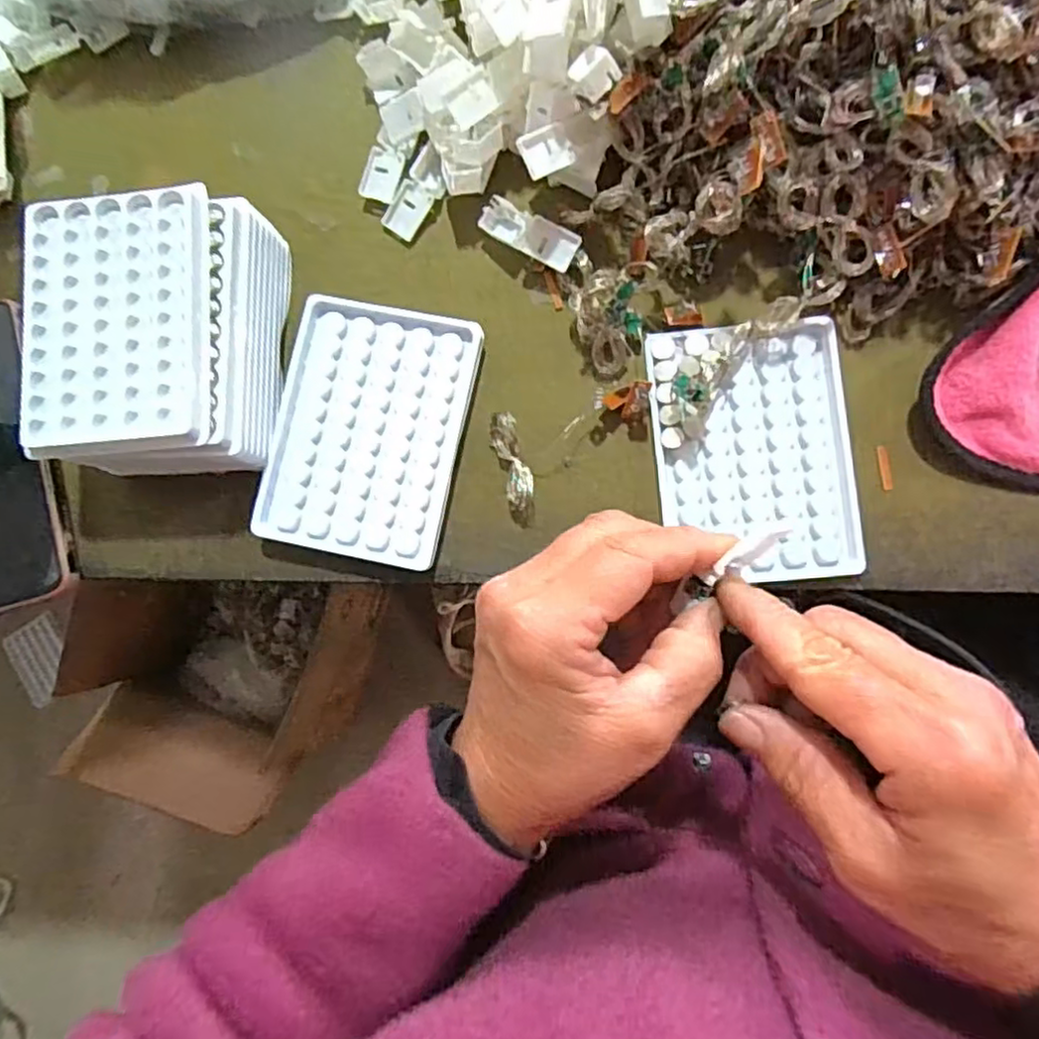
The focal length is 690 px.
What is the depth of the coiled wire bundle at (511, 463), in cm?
34.7
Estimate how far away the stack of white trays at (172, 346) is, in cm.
34.1
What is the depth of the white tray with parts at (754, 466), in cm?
34.2
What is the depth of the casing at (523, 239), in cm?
35.7
